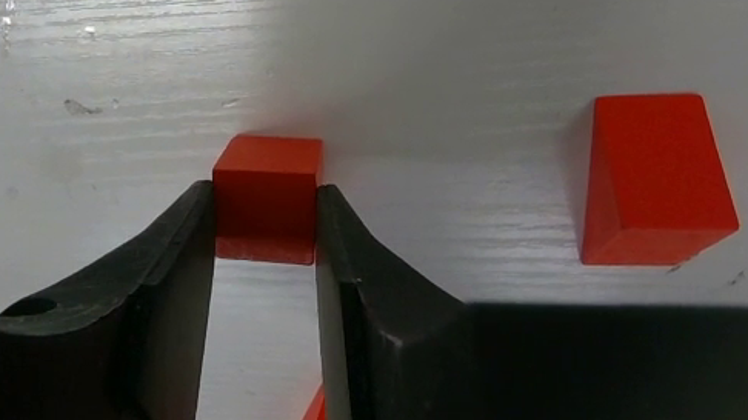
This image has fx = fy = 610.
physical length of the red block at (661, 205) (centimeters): 4.5
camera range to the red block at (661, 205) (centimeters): 13.6
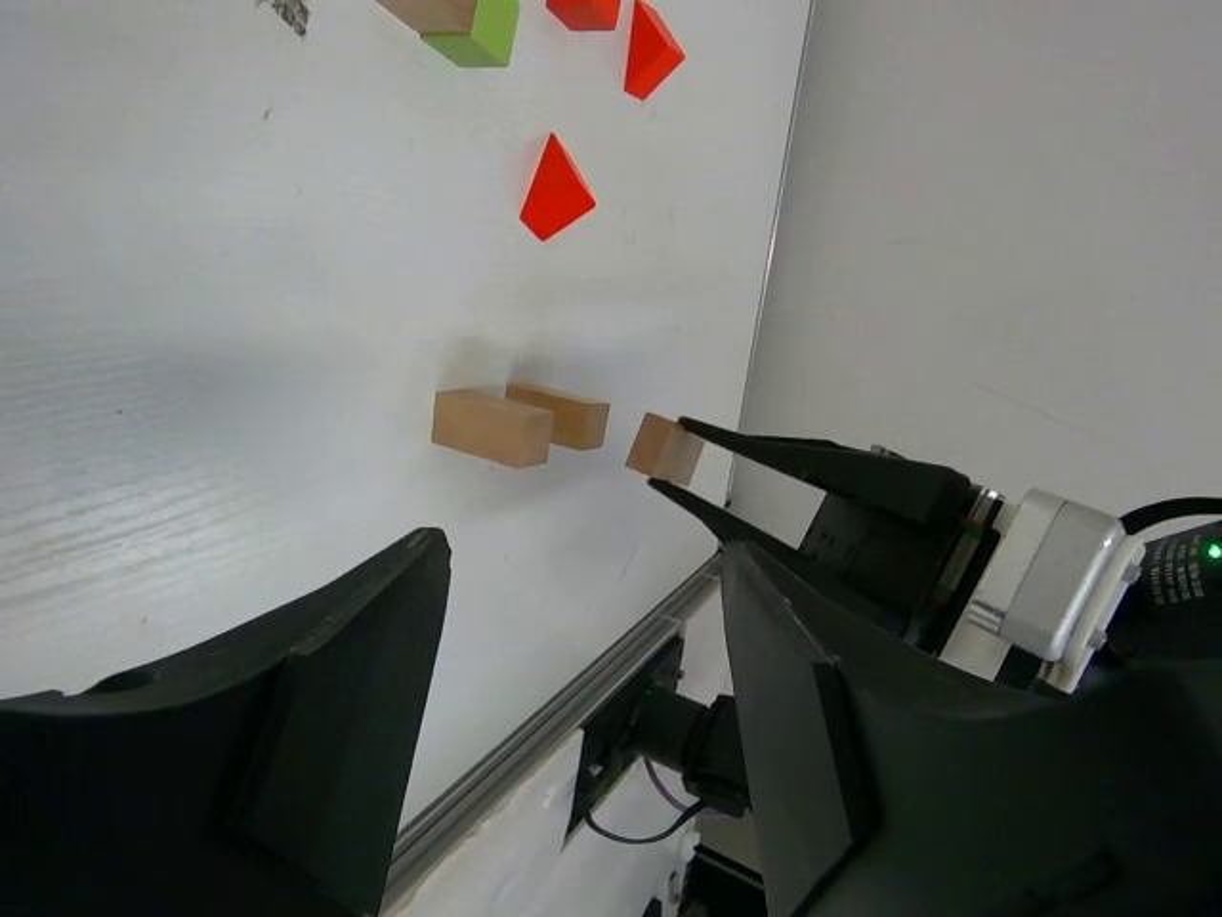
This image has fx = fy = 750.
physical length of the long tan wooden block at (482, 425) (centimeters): 5.6
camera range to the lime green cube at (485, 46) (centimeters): 28.2
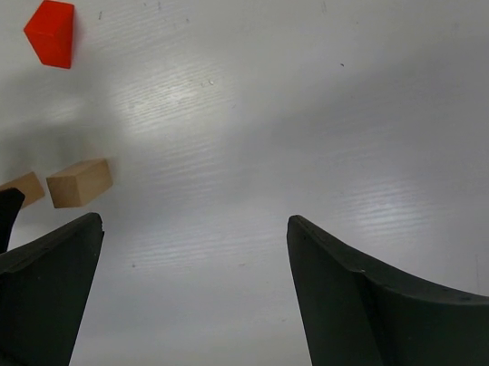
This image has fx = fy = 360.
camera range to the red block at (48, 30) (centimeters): 25.2
